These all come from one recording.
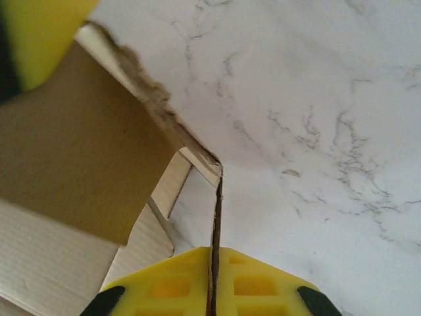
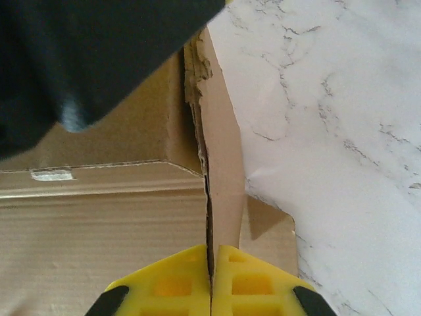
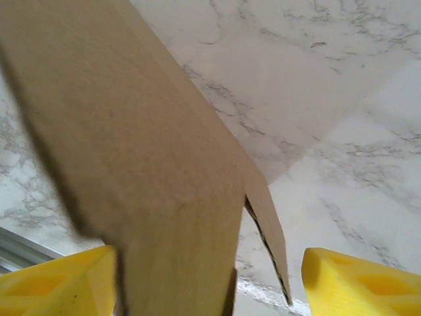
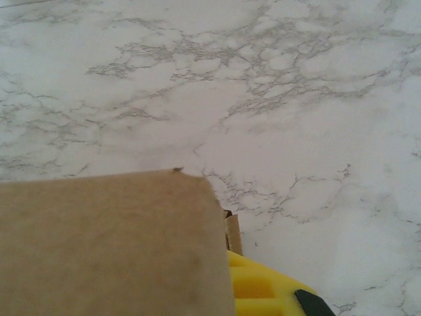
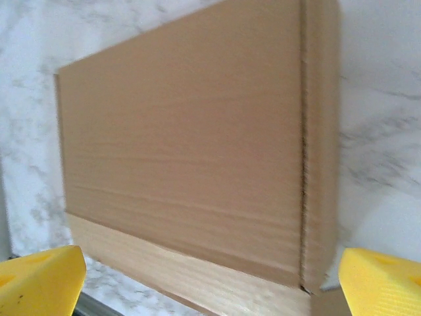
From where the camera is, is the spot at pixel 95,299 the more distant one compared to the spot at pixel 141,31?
yes
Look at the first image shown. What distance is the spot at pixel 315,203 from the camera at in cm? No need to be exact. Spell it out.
twenty-one centimetres
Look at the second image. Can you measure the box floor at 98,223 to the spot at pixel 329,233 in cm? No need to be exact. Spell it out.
twenty centimetres
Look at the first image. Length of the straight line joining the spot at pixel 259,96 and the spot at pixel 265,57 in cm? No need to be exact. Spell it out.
three centimetres
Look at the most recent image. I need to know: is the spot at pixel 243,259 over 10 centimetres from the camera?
yes
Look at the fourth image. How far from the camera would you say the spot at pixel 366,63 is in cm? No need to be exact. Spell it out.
thirty-one centimetres
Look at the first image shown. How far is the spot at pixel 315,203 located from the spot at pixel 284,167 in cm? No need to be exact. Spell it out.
four centimetres
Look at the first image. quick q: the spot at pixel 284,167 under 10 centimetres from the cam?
no
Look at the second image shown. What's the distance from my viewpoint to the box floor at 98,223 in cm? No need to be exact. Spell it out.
twenty-three centimetres
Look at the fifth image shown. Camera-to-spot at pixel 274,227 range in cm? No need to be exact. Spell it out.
fourteen centimetres
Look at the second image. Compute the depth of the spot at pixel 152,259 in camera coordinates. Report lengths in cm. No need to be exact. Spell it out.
twenty-two centimetres
